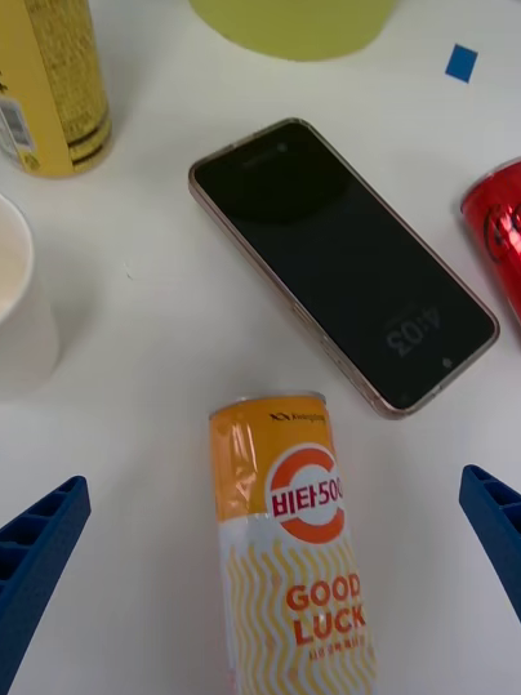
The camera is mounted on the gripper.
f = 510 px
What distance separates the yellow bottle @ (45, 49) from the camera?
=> 21.4 cm.
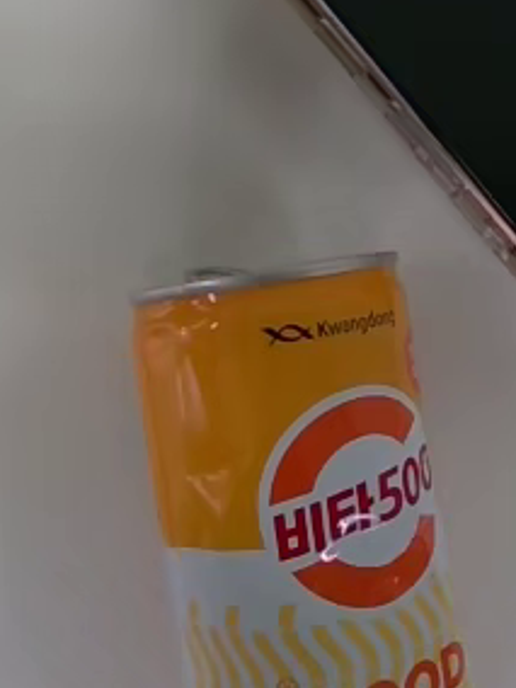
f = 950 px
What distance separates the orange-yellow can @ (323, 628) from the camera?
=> 16.0 cm.
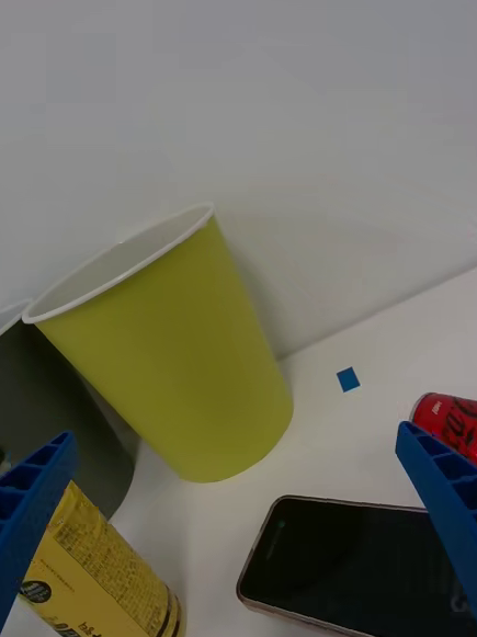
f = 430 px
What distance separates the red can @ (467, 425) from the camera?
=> 28.5 cm.
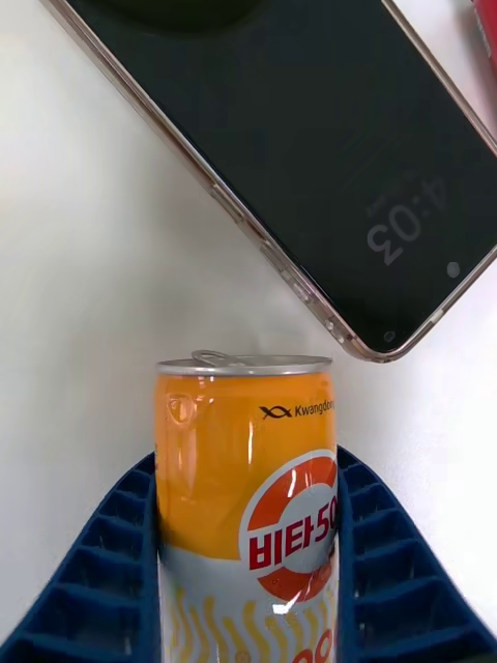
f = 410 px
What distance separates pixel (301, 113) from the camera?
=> 11.2 cm.
